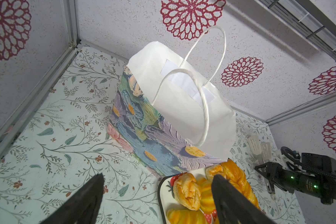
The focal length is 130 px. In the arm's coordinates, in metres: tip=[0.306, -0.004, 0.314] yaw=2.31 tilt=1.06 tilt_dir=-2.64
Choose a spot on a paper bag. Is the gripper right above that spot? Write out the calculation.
Paper bag: at (149, 146)
Where the gripper would land: (110, 191)
Offset right in the picture ≈ 0.048 m
Offset up in the picture ≈ 0.072 m
Picture right, in the arm's axes = (cos(yaw), sin(yaw)) = (cos(2.31), sin(2.31)) = (-0.674, 0.739)
Picture up, in the arm's axes = (-sin(yaw), cos(yaw)) = (-0.739, -0.674)
Move = offset right × picture right + offset up × picture up = 0.048 × (-0.674, 0.739) + 0.072 × (-0.739, -0.674) = (-0.086, -0.013) m
Target = tip + move = (0.306, -0.004) + (-0.086, -0.013) = (0.220, -0.017) m
Distance to move = √((-0.086)² + (-0.013)²) = 0.087 m
Lined up (within 0.02 m)? 0.087 ≥ 0.02, so no
